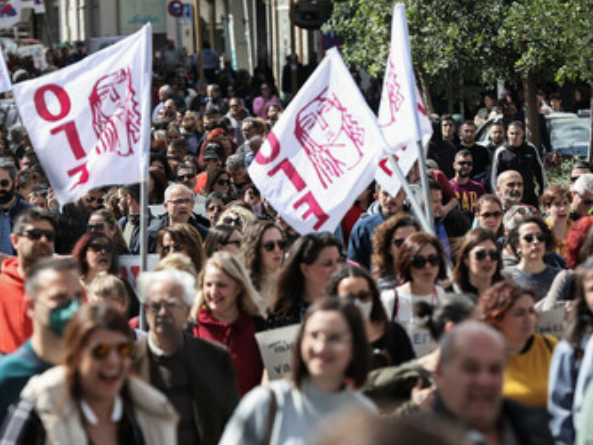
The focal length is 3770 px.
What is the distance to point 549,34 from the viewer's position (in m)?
47.4

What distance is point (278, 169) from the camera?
70.3 ft

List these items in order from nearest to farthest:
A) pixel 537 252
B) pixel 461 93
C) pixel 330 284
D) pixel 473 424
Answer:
pixel 473 424 → pixel 330 284 → pixel 537 252 → pixel 461 93

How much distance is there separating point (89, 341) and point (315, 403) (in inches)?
31.6

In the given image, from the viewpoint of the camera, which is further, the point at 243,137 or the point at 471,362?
the point at 243,137

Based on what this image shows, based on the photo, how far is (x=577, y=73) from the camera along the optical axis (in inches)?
1914

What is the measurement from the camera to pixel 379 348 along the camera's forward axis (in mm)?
14825

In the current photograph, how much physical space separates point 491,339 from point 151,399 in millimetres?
1540

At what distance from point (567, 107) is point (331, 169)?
50.4 meters

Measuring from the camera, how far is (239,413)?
434 inches

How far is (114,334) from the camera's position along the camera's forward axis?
35.2 ft

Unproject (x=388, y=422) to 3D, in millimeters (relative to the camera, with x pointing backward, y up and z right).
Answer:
(-5275, -280, 129)

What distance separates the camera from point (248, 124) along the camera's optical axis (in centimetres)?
4138

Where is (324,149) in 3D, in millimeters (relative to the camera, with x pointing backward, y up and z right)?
(-21383, 411, 160)

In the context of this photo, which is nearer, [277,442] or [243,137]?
[277,442]

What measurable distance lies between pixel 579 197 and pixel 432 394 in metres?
12.3

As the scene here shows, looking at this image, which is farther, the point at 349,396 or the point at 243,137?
the point at 243,137

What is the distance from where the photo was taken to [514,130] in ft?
106

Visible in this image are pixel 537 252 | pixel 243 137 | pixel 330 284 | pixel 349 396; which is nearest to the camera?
pixel 349 396

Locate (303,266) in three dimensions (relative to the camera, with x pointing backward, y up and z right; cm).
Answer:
(-1679, -20, 3)

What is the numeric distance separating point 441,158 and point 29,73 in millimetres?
40177

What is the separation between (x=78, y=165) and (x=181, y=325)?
676 cm

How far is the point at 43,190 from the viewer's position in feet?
97.4
